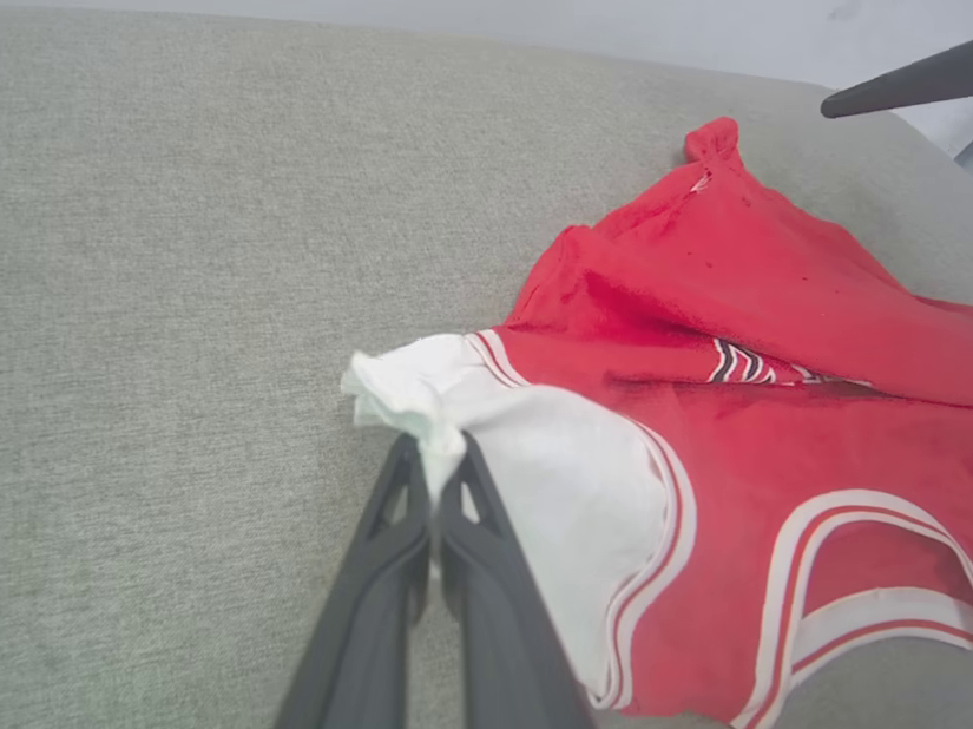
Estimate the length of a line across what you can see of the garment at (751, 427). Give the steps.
Real size: about 23.2 cm
Opposite edges: (586, 227), (926, 638)
Size in the image = sqrt((926 - 586)^2 + (638 - 227)^2) = 533 px
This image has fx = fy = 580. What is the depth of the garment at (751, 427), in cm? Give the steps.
Distance from the camera = focal length * real size / size in the image = 580 * 23.2 / 533 = 25.2 cm
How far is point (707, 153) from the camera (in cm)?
34.4
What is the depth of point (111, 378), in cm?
19.9
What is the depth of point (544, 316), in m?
0.251
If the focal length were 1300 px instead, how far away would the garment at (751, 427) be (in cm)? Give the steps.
Distance from the camera = focal length * real size / size in the image = 1300 * 23.2 / 533 = 56.6 cm
